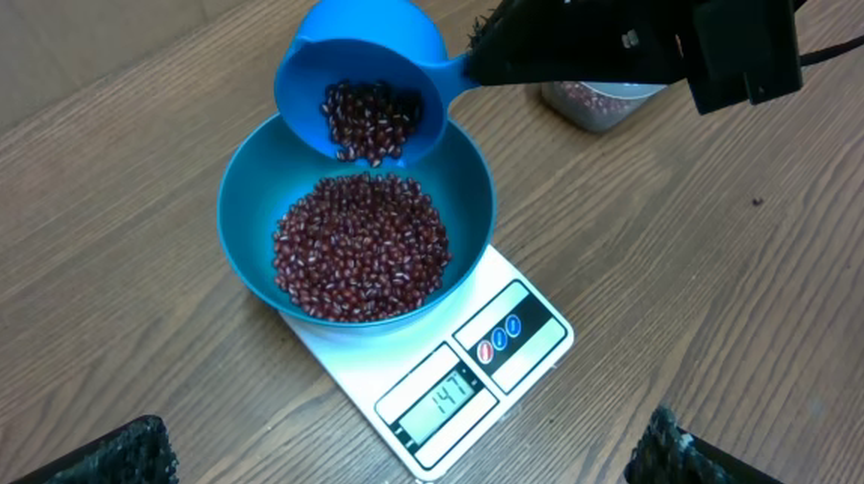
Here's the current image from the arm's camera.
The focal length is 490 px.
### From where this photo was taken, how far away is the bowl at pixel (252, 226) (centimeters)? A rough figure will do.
32 cm

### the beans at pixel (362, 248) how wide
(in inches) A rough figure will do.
5 in

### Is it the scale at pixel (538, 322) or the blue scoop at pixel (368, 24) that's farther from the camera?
the scale

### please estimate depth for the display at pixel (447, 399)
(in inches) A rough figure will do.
13 in

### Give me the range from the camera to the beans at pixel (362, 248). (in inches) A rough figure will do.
13 in

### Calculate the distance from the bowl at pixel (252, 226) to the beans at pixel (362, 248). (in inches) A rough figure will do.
3 in

